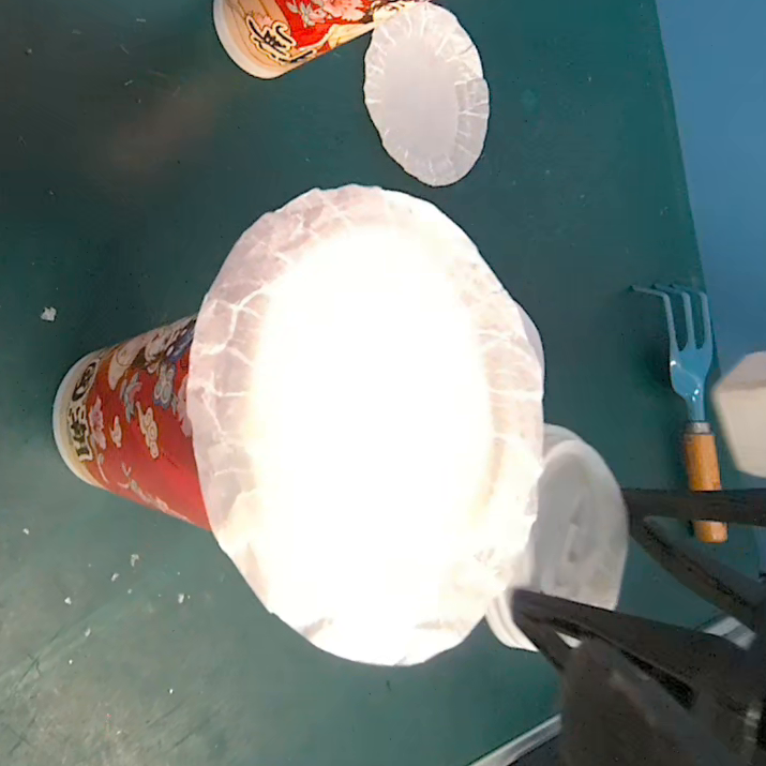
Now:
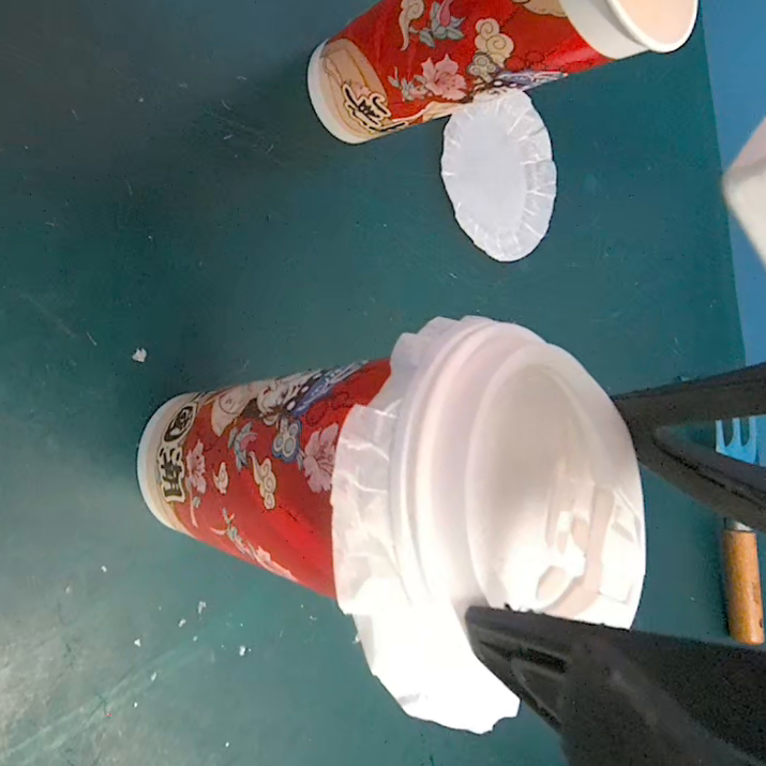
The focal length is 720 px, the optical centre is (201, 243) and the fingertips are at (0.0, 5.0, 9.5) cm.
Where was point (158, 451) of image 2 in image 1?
[67, 411]
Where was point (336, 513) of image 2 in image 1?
[197, 454]
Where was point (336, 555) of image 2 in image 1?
[205, 496]
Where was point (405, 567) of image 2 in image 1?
[256, 499]
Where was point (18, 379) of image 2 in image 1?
out of view
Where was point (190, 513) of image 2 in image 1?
[99, 469]
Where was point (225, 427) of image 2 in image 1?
[118, 380]
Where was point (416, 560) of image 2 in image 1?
[266, 491]
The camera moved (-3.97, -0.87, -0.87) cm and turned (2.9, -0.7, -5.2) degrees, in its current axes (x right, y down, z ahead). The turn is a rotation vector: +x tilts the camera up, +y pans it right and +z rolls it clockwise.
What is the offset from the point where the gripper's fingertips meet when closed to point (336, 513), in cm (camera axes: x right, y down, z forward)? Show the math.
Match in image 1: (197, 454)
Lens distortion: small
Corrected for the turn = (197, 454) rotated by (-2.9, 0.7, 5.2) degrees = (185, 493)
Disparity in x = 185 - 336 = -151 px
Pixels from centre = 185 - 201 = -16 px
Depth = (focal length * move right - pixels from centre * move ahead) / disparity = (720 * (-3.97) - (-16) * (-0.87)) / (-151) = (-2858.4 - 13.92) / (-151) = -2872.32 / (-151) = 19.0 cm
Right of the camera: about 3.6 cm
Down from the camera: about 6.6 cm
From the fingertips = (right, down, depth) - fingertips = (3.6, 6.6, 19.0) - (0.0, 5.0, 9.5) = (3.6, 1.6, 9.5) cm
Between the fingers? no
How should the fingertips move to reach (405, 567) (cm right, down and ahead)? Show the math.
Match in image 1: (256, 499)
Lens distortion: small
Corrected for the turn = (256, 499) rotated by (-2.9, 0.7, 5.2) degrees = (240, 545)
Disparity in x = 240 - 405 = -165 px
Pixels from centre = 240 - 201 = 39 px
Depth = (focal length * move right - pixels from centre * move ahead) / disparity = (720 * (-3.97) - 39 * (-0.87)) / (-165) = (-2858.4 - (-33.93)) / (-165) = -2824.47 / (-165) = 17.1 cm
Right of the camera: about 4.9 cm
Down from the camera: about 7.2 cm
From the fingertips = (right, down, depth) - fingertips = (4.9, 7.2, 17.1) - (0.0, 5.0, 9.5) = (4.9, 2.2, 7.6) cm
Between the fingers? no
